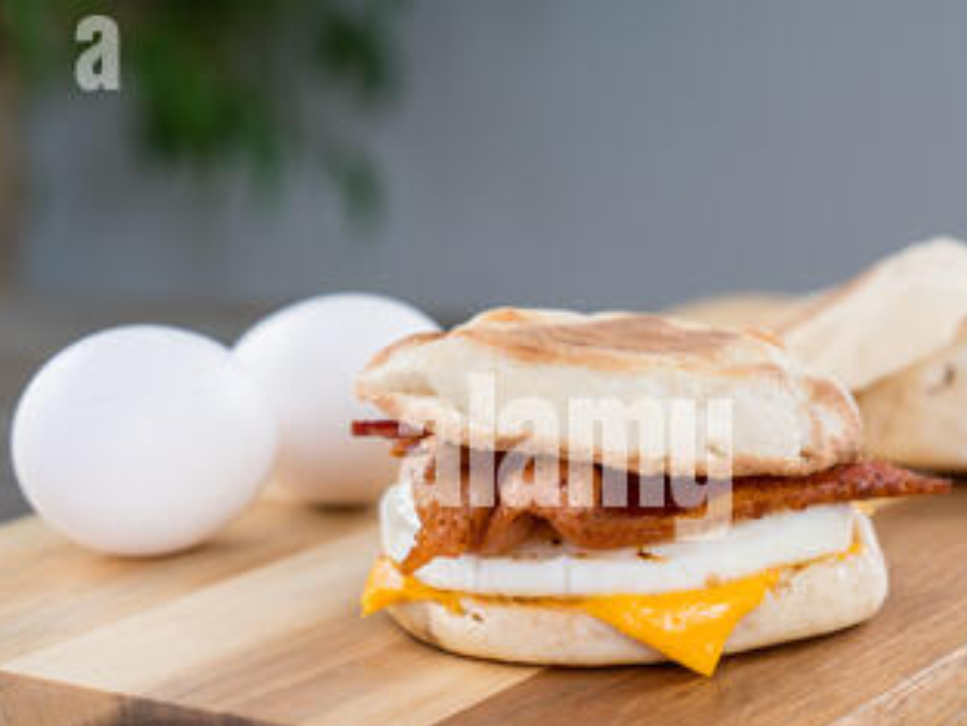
Prompt: For my lab report, what is the width of the white egg at (143, 440)?
1) 10.2 cm 2) 22.2 cm 3) 4.7 cm
Response: 3

Prompt: Estimate the actual length of the melted cheddar cheese.
1) 8.9 cm 2) 18.9 cm
Response: 1

Prompt: What is the distance between the white egg at (143, 440) and the melted cheddar cheese at (622, 613), measured point to point?
1) 3.1 cm 2) 6.2 cm 3) 25.6 cm 4) 12.6 cm
Response: 4

Prompt: wondering how long the egg white is
1) 8.5 cm 2) 13.1 cm
Response: 1

Prompt: From the image, estimate how long the breakfast sandwich at (622, 489) really is.
1) 3.3 cm 2) 10.9 cm 3) 6.0 cm
Response: 2

Prompt: Need depth of the toasted english muffin at (619, 396) from the camera.
1) 53.0 cm 2) 74.9 cm
Response: 1

Prompt: Distance from the breakfast sandwich at (622, 489) to the toasted english muffin at (619, 396) in cm?
Response: 1.8 cm

